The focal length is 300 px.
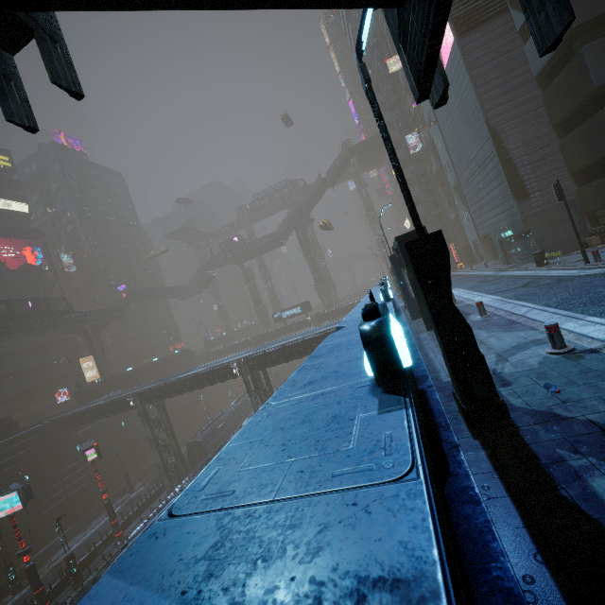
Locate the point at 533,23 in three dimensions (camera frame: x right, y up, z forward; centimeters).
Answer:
(270, 326, 353)

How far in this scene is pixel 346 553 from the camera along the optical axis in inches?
32.7

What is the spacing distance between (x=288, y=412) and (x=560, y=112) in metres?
23.8

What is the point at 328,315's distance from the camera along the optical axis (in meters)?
56.5

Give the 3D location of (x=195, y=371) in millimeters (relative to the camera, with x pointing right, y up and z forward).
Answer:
(-10242, -6632, 28875)

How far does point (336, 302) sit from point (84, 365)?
2100 inches

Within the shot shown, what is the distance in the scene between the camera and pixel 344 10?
4588 centimetres

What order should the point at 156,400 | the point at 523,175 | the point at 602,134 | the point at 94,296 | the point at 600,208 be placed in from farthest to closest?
the point at 94,296 → the point at 156,400 → the point at 523,175 → the point at 600,208 → the point at 602,134

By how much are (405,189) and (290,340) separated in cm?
2208

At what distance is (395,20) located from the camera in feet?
11.9

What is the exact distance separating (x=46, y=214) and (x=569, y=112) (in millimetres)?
81327

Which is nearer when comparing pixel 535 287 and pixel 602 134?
pixel 535 287

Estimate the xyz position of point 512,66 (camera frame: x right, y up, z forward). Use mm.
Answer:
(12700, 14241, 18266)

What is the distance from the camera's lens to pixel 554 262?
56.3 ft

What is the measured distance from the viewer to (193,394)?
58844 mm

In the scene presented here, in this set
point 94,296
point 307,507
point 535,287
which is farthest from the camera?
point 94,296

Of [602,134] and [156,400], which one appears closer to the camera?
[602,134]

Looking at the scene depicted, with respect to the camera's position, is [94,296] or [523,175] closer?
[523,175]

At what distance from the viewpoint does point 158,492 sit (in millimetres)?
33844

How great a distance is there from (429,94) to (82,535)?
4517 cm

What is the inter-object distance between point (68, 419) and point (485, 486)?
4481cm

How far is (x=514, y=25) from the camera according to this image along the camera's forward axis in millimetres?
18062

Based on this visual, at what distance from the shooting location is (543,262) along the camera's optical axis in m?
17.1
